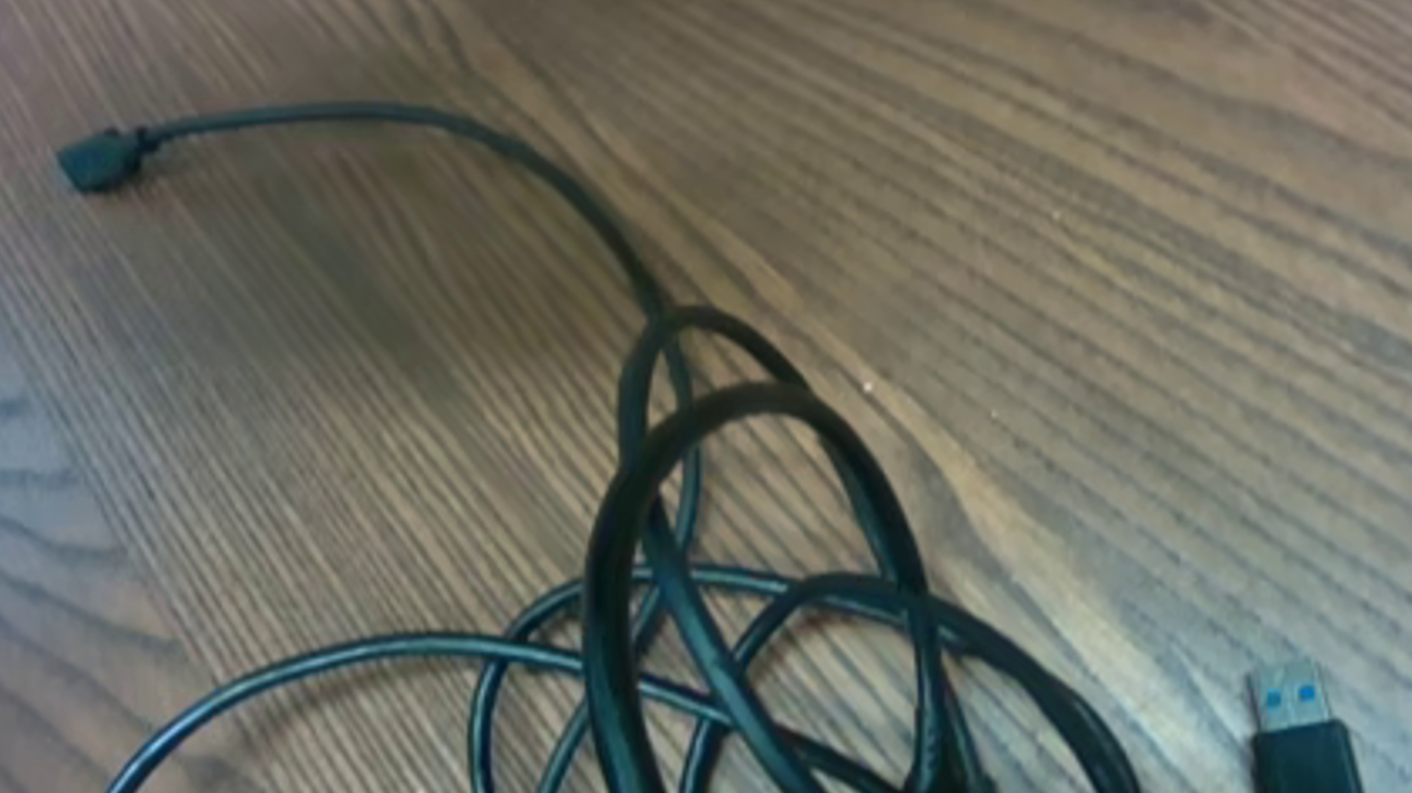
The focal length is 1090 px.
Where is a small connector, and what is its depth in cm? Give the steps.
Location: (105, 156)
Edges: (67, 179), (148, 139)
Apparent span = sqrt((148 - 67)**2 + (179 - 139)**2) = 90 px
Real span ~ 2.7 cm
Depth = focal length * real span / apparent span = 1090 * 2.7 / 90 = 32.7 cm
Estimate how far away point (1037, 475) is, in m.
0.230
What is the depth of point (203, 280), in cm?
29.6
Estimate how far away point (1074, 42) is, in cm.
26.3
